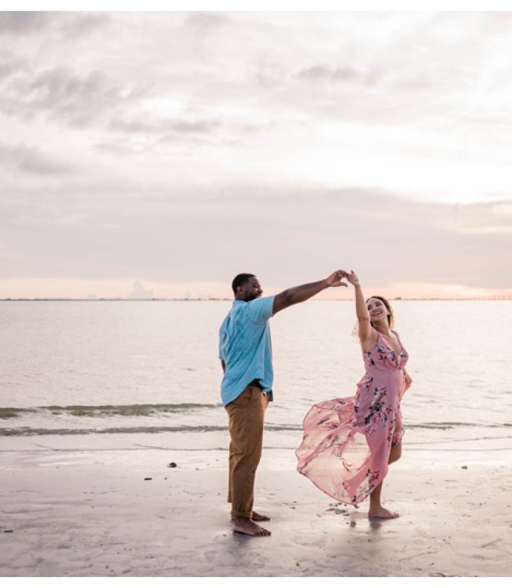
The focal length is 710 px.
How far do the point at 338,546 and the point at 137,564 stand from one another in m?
1.62

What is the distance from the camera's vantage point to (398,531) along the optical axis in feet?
20.6

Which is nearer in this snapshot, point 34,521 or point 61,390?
point 34,521

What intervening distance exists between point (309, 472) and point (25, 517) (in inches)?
107

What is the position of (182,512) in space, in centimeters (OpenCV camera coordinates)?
(-71, 214, 696)

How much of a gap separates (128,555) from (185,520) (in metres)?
1.14

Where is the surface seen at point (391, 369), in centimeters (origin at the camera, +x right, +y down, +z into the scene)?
(126, 70, 663)

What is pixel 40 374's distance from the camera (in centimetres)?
2998

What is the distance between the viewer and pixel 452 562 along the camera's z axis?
215 inches

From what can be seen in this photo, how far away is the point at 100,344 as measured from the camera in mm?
49938

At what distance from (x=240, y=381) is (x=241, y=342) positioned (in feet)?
1.09

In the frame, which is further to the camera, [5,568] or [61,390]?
[61,390]

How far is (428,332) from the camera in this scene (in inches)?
2901

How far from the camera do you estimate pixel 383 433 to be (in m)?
6.56

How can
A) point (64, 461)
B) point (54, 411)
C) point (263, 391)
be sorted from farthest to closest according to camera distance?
point (54, 411), point (64, 461), point (263, 391)

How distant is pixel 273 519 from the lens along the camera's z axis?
671 cm

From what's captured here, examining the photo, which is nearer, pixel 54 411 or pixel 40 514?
pixel 40 514

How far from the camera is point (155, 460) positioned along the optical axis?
33.7 ft

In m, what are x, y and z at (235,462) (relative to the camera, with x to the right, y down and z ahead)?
(-0.18, 1.45, 6.15)

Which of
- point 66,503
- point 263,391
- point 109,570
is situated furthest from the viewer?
point 66,503

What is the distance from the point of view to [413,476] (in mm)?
8992

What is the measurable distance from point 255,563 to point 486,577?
1683 millimetres

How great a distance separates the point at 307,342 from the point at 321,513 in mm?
46936
